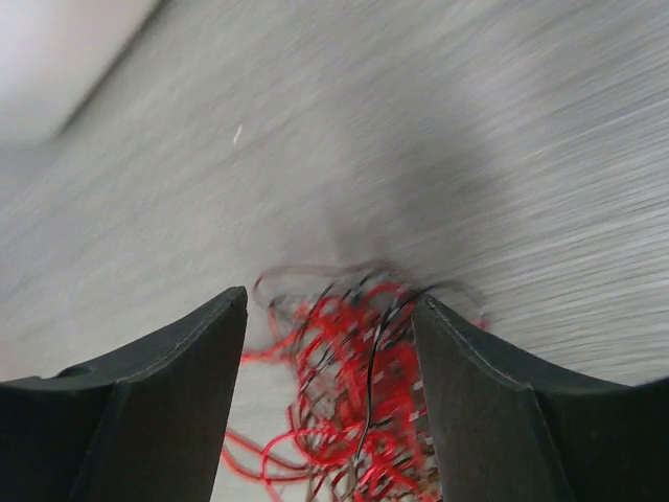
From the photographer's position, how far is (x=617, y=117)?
158mm

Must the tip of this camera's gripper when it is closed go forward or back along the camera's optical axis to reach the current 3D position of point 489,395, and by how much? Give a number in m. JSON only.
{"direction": "back", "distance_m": 0.072}

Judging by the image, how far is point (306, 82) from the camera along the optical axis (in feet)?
0.68

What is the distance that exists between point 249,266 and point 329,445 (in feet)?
0.38

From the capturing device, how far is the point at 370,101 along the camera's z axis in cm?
19.6

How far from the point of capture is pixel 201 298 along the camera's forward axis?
0.27 m

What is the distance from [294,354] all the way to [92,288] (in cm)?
17.8

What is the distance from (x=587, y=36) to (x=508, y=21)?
0.03 m

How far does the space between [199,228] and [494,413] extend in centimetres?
21.9

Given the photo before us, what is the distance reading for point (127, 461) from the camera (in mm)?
67

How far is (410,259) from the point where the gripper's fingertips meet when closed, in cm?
6.9

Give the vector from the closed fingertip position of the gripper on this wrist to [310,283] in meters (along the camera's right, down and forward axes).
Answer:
(-0.011, 0.001, 0.081)

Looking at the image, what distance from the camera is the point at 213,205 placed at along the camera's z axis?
24.7cm

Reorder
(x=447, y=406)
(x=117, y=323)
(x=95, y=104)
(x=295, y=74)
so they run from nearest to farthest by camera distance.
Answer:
(x=447, y=406) → (x=295, y=74) → (x=95, y=104) → (x=117, y=323)

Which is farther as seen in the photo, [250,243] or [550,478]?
[250,243]

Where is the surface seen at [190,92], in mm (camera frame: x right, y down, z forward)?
(-85, -92, 237)

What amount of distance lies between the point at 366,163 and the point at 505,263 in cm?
8.1

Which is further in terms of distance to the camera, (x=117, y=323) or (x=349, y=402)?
(x=117, y=323)

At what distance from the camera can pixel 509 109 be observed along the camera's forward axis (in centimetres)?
17.2

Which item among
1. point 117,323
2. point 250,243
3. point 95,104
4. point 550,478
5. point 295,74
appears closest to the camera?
point 550,478

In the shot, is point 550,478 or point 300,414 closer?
point 550,478

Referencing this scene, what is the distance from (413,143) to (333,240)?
64 mm

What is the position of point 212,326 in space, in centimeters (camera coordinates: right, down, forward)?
(-3.3, 2.0, 10.9)

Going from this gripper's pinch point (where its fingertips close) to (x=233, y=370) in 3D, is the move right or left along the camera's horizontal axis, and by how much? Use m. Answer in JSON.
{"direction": "left", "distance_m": 0.031}

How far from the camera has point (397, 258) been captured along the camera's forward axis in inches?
8.13

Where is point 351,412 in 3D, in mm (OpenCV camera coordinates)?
(9, 90, 227)

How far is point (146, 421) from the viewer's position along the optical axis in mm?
72
